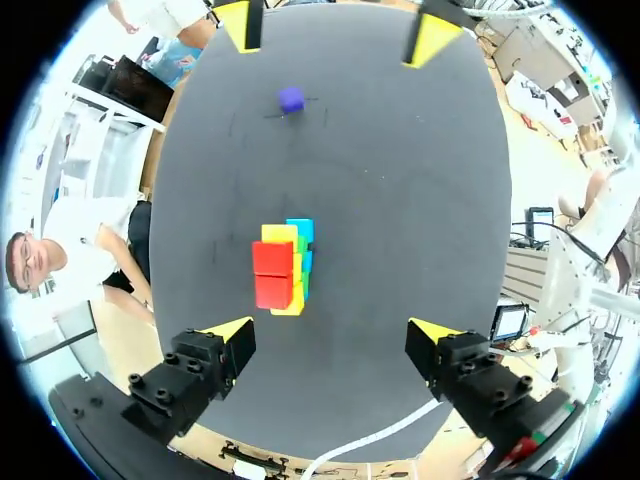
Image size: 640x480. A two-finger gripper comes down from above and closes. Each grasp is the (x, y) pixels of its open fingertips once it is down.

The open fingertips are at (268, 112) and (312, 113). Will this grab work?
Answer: No

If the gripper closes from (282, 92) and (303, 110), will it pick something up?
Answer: Yes

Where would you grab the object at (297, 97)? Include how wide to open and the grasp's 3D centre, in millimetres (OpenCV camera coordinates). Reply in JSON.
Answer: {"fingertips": [[279, 99], [310, 100]], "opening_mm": 53, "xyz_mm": [-56, -231, 275]}

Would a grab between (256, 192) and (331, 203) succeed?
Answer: No

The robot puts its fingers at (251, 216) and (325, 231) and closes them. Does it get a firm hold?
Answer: No

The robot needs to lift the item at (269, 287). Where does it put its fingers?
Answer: [[250, 272], [316, 272]]

